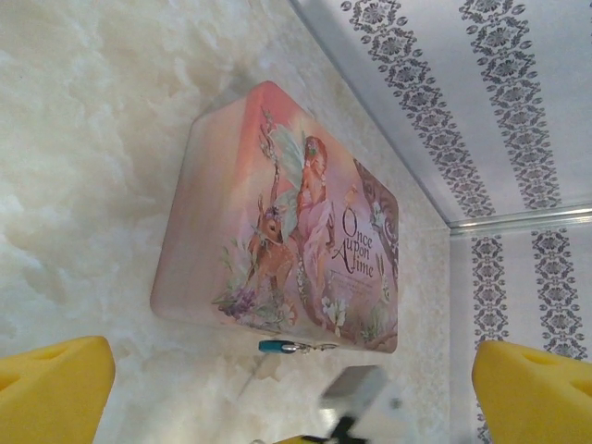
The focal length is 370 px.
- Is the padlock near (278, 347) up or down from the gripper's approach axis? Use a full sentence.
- In the end effector's frame, pointing straight at the padlock near (278, 347) requires the gripper to move down.
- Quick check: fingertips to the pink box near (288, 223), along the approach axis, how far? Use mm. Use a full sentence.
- In the gripper's forward direction, the gap from the tips to the pink box near (288, 223) measures 168 mm.
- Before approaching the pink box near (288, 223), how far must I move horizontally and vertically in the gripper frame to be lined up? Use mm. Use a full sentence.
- The sideways and vertical offset from the gripper's axis to the pink box near (288, 223) is 3 mm left and 42 mm down.
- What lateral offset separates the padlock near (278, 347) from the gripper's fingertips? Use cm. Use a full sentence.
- The off-center distance of the padlock near (278, 347) from the gripper centerline is 1.2 cm left.
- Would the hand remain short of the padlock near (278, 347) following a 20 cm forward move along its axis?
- No.
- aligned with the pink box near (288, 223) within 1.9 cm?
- No.
